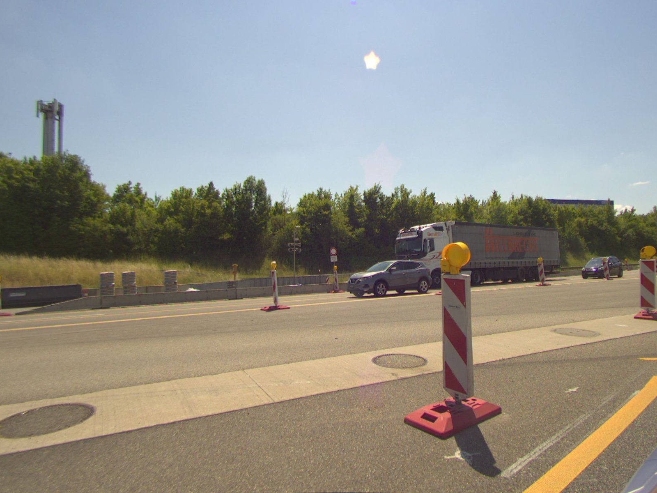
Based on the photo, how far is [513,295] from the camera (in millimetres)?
15143

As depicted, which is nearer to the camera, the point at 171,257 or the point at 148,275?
the point at 148,275

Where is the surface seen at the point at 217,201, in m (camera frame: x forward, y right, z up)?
(51.32, -13.83, 5.45)

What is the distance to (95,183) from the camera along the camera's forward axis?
47.1 metres

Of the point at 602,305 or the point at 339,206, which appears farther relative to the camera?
the point at 339,206

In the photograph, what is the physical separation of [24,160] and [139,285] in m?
26.5

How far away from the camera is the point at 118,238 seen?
45.2 meters

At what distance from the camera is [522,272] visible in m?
29.1

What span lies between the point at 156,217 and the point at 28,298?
28.2 metres

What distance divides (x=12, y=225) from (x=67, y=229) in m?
4.93

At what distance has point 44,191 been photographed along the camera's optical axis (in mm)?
46632

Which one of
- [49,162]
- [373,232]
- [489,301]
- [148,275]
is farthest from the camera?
[373,232]

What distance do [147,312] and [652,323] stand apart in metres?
13.8

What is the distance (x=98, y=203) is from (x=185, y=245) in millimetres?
10402

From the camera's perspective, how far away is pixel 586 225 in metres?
74.2

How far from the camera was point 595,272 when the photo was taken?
30.6m

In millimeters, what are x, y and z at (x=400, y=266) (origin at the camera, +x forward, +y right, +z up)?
(18333, 3277, -870)

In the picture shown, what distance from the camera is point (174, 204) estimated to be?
51.6m

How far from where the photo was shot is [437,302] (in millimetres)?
13449

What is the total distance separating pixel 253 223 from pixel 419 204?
22587 millimetres

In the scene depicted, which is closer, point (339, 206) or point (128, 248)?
point (128, 248)

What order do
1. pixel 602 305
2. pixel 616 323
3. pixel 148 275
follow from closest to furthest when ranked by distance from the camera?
pixel 616 323, pixel 602 305, pixel 148 275

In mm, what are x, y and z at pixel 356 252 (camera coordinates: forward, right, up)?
(53284, 3725, -740)
